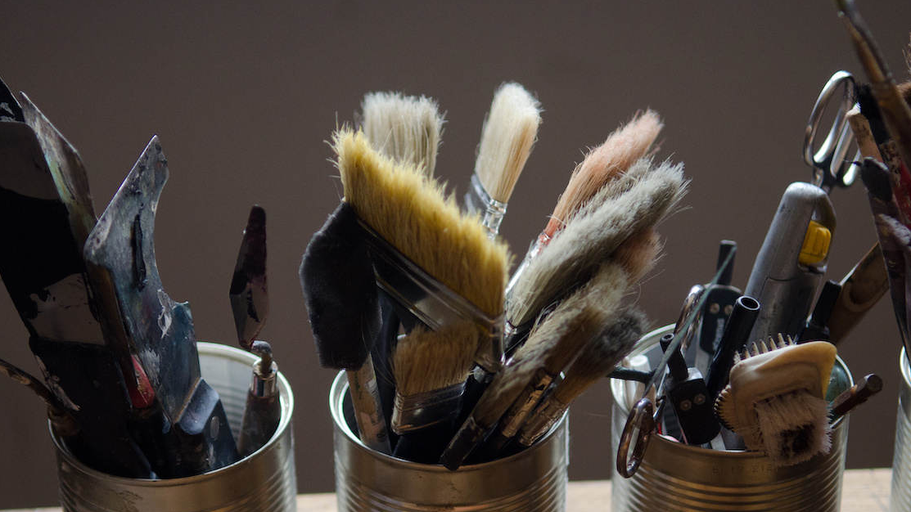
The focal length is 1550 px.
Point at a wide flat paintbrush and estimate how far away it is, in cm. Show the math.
Location: (347, 314)
Endpoints: (330, 216), (374, 449)
Apparent size = √((374 - 330)² + (449 - 216)²) = 237 px
True size ≈ 9.7 cm
Distance from the camera = focal length × true size / apparent size = 1550 × 9.7 / 237 = 63.4 cm
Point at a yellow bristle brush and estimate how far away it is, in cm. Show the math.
Location: (423, 222)
Endpoints: (332, 141), (502, 298)
Apparent size = √((502 - 332)² + (298 - 141)²) = 231 px
True size ≈ 9.3 cm
Distance from the camera = focal length × true size / apparent size = 1550 × 9.3 / 231 = 62.4 cm
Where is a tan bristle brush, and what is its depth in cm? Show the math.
Location: (541, 357)
Endpoints: (443, 463), (622, 269)
Apparent size = √((622 - 443)² + (463 - 269)²) = 264 px
True size ≈ 10.9 cm
Distance from the camera = focal length × true size / apparent size = 1550 × 10.9 / 264 = 64.0 cm
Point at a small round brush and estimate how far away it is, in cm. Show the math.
Location: (502, 152)
Endpoints: (483, 225), (520, 85)
Apparent size = √((520 - 483)² + (225 - 85)²) = 145 px
True size ≈ 6.5 cm
Distance from the camera = focal length × true size / apparent size = 1550 × 6.5 / 145 = 69.5 cm
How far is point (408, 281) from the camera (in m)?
0.644
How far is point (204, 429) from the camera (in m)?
0.669
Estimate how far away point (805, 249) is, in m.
0.669
